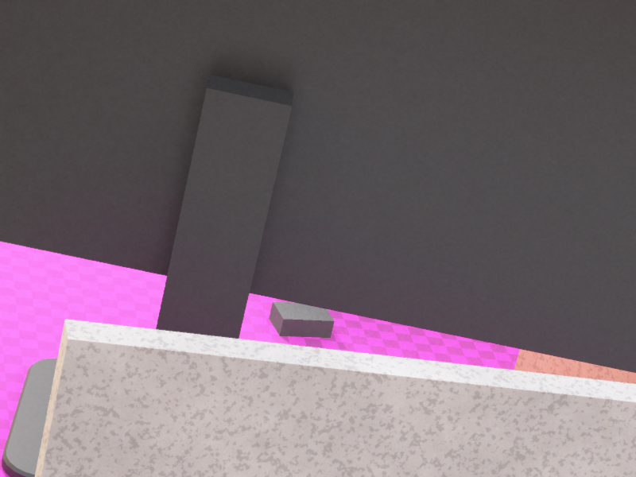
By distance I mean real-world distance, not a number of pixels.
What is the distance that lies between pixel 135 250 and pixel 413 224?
185mm

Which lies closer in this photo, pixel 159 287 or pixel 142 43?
pixel 142 43

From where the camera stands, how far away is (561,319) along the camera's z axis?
1.52m

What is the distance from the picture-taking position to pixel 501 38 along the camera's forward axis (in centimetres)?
143.6

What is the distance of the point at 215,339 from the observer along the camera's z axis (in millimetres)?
1114

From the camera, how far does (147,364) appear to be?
1.10 meters

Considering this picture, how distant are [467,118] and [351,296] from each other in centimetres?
14.8

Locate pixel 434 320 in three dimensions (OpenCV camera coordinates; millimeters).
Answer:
(78, 55, 1519)

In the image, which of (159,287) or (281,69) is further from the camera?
(159,287)

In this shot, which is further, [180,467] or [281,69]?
[281,69]

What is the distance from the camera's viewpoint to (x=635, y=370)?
1530mm

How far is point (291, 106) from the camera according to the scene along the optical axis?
4.691 feet

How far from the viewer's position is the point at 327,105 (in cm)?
145.7

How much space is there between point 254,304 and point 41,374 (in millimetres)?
249

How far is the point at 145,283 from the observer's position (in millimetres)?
1796

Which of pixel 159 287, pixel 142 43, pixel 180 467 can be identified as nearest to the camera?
pixel 180 467

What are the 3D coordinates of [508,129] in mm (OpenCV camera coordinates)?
(123, -70, 1461)

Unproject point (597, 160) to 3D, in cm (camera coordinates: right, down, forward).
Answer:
(18.1, -5.1, 146.9)

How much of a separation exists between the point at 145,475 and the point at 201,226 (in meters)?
0.36

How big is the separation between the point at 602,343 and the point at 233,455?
1.513ft

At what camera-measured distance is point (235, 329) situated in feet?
4.91

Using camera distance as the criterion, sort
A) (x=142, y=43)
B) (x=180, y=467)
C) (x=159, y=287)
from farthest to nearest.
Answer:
1. (x=159, y=287)
2. (x=142, y=43)
3. (x=180, y=467)

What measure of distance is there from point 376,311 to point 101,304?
1.015 feet
